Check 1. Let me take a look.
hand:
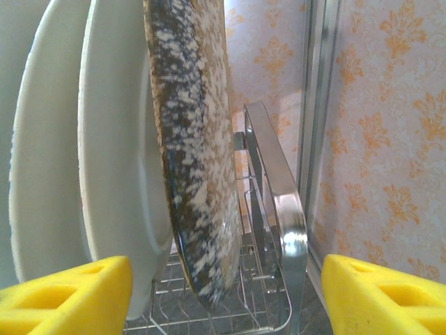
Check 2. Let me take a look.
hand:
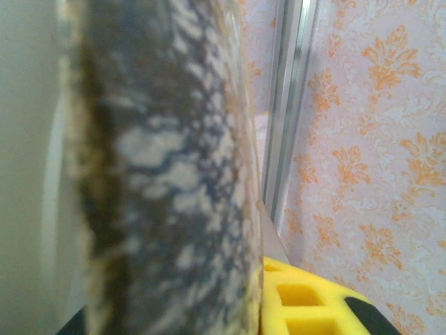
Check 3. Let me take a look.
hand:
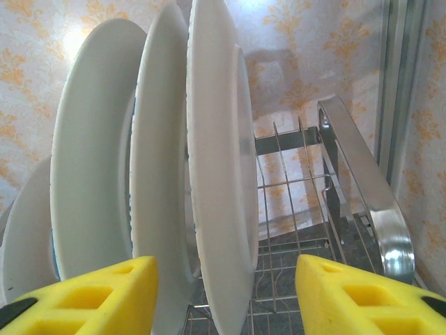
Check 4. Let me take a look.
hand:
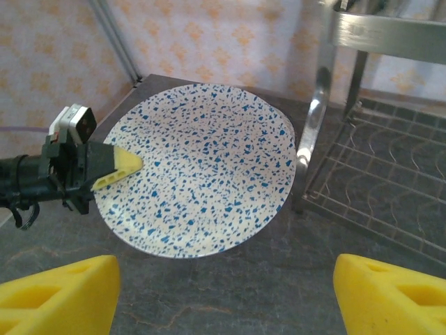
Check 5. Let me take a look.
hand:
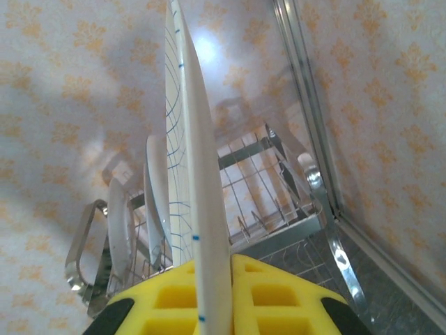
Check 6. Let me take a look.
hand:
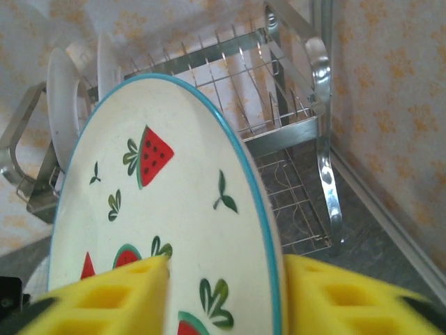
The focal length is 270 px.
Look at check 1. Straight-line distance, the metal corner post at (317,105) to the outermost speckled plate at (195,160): 388 mm.
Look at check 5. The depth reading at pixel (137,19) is 477 mm.
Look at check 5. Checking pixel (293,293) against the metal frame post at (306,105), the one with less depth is pixel (293,293).
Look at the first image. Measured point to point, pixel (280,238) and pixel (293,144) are 349 mm apart.
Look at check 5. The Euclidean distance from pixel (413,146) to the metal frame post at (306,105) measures 254 mm.
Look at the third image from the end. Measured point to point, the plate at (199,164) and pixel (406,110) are 474 mm apart.
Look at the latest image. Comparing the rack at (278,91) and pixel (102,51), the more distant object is the rack at (278,91).
